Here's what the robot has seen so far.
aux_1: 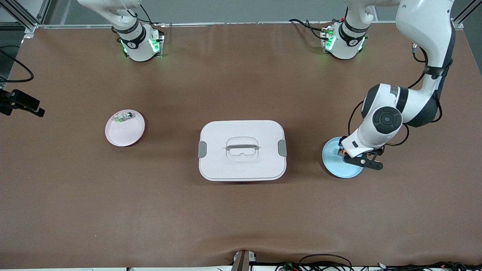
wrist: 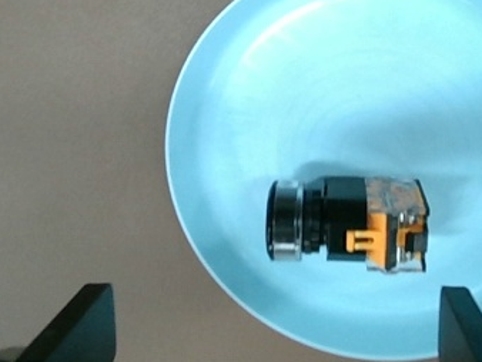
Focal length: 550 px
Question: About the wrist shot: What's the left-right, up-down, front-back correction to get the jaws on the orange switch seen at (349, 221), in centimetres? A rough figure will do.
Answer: 3 cm right, 1 cm up and 6 cm forward.

